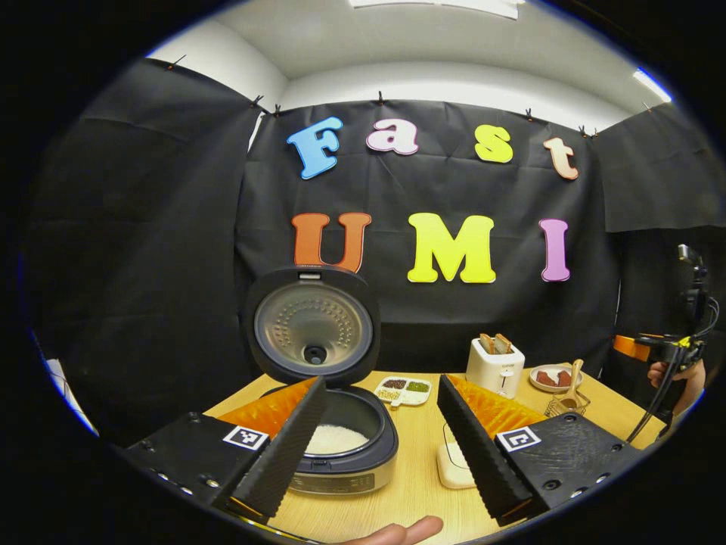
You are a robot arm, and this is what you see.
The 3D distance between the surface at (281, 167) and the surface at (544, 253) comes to 1195 millimetres.
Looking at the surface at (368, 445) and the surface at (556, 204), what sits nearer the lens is the surface at (368, 445).
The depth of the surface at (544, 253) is 774 millimetres.
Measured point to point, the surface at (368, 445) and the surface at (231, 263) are 897 millimetres apart.
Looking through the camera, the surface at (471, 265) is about 839 millimetres away.
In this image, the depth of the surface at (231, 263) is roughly 887 millimetres.
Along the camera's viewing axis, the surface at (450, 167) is 855 millimetres out.
